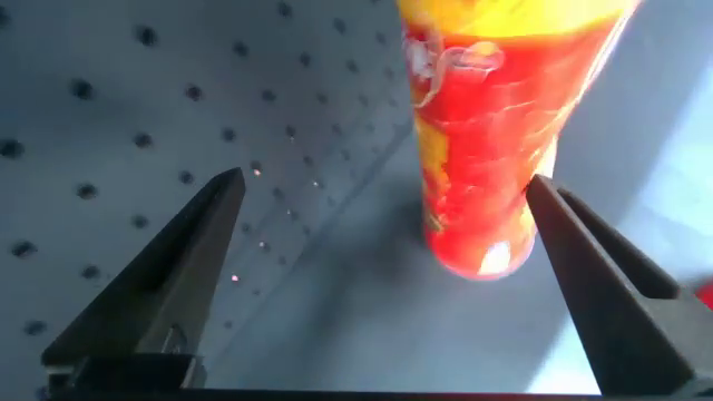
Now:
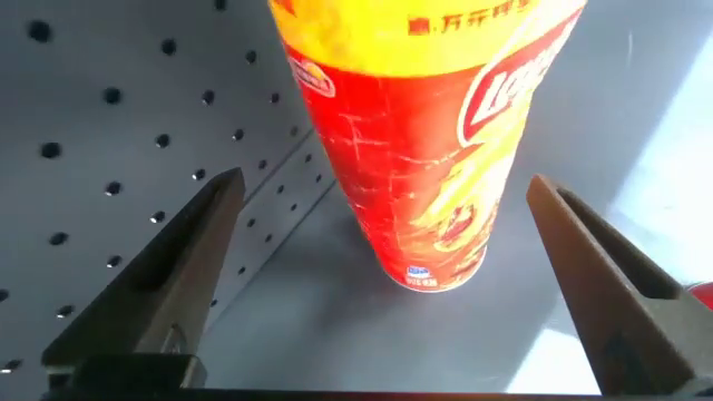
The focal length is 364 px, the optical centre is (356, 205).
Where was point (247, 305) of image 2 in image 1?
[287, 297]
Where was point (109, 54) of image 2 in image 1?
[193, 54]
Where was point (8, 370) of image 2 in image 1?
hidden
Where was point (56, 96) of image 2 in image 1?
[149, 91]
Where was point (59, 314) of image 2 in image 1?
hidden
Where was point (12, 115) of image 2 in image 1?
[115, 108]
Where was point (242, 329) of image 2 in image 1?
[282, 319]
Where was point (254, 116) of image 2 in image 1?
[304, 114]
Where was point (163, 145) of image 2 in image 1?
[227, 139]
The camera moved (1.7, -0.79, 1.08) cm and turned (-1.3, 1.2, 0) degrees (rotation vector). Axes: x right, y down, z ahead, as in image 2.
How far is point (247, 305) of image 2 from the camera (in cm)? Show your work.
Match in image 1: (287, 297)
Lens distortion: small
Corrected for the turn = (287, 297) rotated by (1.3, -1.2, 0) degrees = (279, 289)
Disparity in x = 279 − 247 = 32 px
Pixels from centre = 279 − 356 = -77 px
Depth = (focal length × move right − pixels from centre × move ahead) / disparity = (364 × 1.7 − (-77) × 1.08) / 32 = (618.8 − (-83.16)) / 32 = 701.96 / 32 = 21.9 cm
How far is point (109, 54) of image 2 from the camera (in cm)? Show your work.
Match in image 1: (193, 54)
Lens distortion: small
Corrected for the turn = (193, 54) rotated by (1.3, -1.2, 0) degrees = (182, 43)
Disparity in x = 182 − 109 = 73 px
Pixels from centre = 182 − 356 = -174 px
Depth = (focal length × move right − pixels from centre × move ahead) / disparity = (364 × 1.7 − (-174) × 1.08) / 73 = (618.8 − (-187.92)) / 73 = 806.72 / 73 = 11.1 cm
